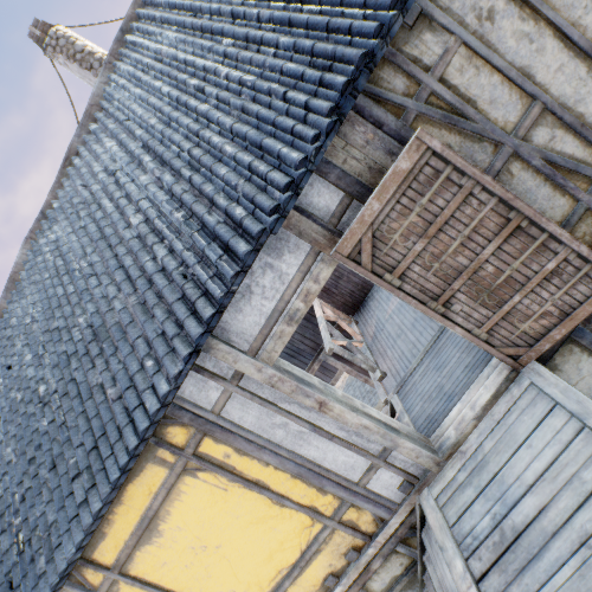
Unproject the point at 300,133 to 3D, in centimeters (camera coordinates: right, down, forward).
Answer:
(3, -113, 260)

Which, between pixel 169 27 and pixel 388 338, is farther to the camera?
pixel 388 338

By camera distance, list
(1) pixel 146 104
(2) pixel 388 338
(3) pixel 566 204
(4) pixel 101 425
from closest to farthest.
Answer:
1. (3) pixel 566 204
2. (4) pixel 101 425
3. (1) pixel 146 104
4. (2) pixel 388 338

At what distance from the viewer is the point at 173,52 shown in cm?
420

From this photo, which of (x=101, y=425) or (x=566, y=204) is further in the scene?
(x=101, y=425)

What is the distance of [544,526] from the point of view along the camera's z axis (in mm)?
2766

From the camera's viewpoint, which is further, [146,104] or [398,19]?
[146,104]

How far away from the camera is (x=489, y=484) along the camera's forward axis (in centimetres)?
335

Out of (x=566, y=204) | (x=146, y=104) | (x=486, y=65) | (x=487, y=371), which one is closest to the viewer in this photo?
(x=486, y=65)

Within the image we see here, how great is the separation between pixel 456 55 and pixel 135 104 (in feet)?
12.2

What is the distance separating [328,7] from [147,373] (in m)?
3.22

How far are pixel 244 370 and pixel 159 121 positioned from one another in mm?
2867

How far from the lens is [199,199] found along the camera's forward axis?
11.0ft

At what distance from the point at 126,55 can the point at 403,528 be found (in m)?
6.86

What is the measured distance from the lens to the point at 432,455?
3948 mm

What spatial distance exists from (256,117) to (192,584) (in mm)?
5008

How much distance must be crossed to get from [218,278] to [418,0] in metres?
2.63

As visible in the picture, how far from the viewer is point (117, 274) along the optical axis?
3.96 m

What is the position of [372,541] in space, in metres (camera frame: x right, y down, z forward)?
(0.86, 2.76, 4.27)

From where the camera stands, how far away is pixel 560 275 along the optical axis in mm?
3139

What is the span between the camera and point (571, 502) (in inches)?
105

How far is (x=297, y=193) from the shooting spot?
107 inches

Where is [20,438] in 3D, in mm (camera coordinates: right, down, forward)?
(-3388, 1755, 4763)
